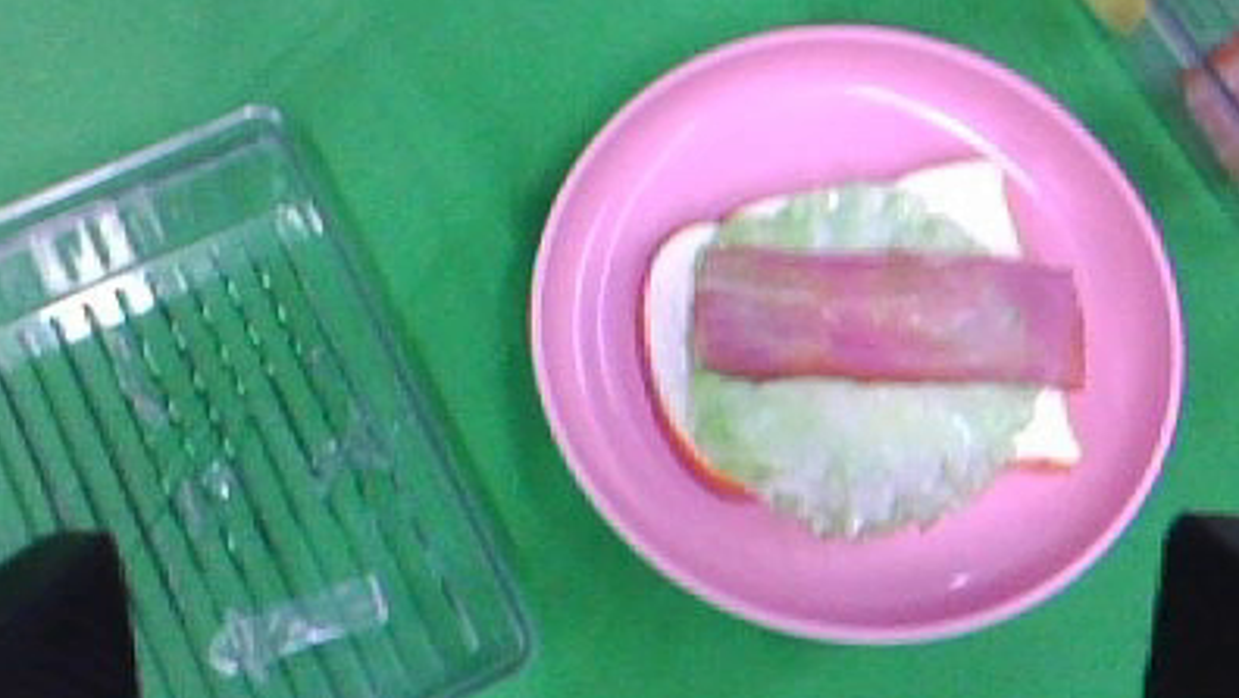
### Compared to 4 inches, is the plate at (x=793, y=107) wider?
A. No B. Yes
B.

